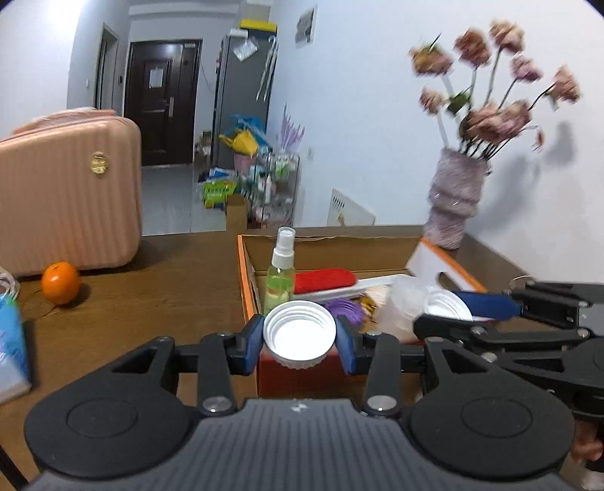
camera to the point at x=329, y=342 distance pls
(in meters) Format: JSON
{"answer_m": 0.13}

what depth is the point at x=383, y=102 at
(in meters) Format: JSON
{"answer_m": 1.13}

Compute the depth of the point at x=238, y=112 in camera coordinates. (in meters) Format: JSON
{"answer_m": 2.61}

